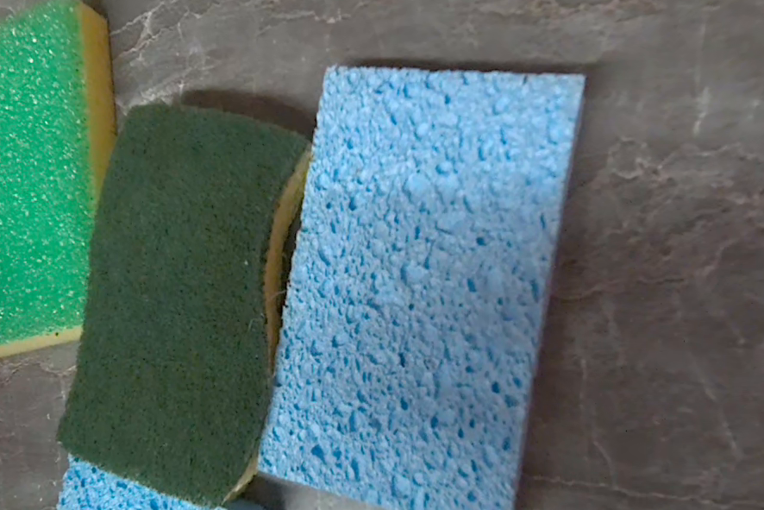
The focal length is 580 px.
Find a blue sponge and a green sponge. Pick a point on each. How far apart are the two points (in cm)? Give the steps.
Blue sponge: pixel (439, 167), depth ~ 16.6 cm
Green sponge: pixel (25, 92), depth ~ 21.3 cm
Offset across the image ~ 14.8 cm
Depth offset = 21.3 - 16.6 = 4.7 cm
Distance = sqrt(offset across the image**2 + depth offset**2) = sqrt(14.8**2 + 4.7**2) = 15.5 cm
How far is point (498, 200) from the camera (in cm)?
16.0
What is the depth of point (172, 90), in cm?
21.6
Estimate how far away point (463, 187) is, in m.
0.163
